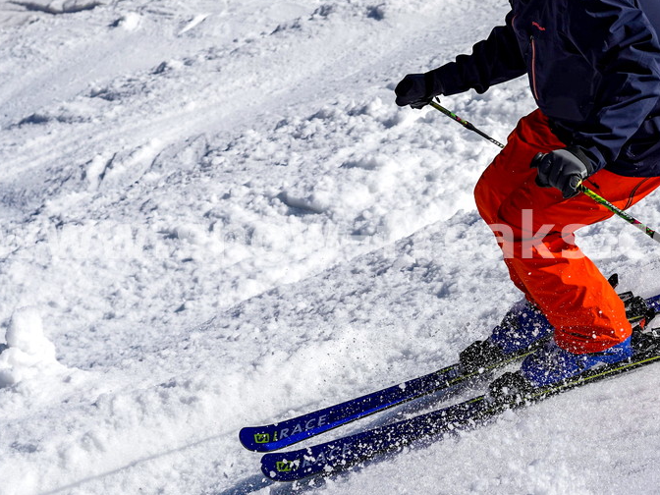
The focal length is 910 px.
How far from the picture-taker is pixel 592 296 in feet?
10.2

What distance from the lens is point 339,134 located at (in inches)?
246

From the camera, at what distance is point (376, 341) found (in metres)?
4.26

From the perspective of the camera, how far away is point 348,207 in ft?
18.0

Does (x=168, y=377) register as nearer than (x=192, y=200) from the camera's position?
Yes

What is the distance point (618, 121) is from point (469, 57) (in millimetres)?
1055

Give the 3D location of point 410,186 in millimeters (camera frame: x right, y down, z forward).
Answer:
(490, -375, 5537)

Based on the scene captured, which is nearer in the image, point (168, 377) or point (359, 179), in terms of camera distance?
point (168, 377)

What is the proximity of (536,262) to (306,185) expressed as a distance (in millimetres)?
2821

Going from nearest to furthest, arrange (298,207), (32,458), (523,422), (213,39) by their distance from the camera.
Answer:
1. (523,422)
2. (32,458)
3. (298,207)
4. (213,39)

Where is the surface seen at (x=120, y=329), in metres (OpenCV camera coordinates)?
(-1.16, 0.45, 5.09)

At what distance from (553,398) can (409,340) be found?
95cm

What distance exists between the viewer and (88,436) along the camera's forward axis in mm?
4095

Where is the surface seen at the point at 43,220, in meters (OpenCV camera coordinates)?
(-1.91, -0.18, 6.15)

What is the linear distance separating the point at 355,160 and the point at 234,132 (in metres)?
1.36

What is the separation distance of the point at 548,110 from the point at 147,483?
2363mm

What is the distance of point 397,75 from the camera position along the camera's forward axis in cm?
699

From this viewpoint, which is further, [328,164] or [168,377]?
[328,164]

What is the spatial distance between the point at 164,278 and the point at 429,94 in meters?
2.33

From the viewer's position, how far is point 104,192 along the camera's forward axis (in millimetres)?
6500

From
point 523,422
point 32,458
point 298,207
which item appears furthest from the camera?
point 298,207

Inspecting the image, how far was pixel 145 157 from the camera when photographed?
22.5ft

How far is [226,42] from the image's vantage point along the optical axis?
351 inches
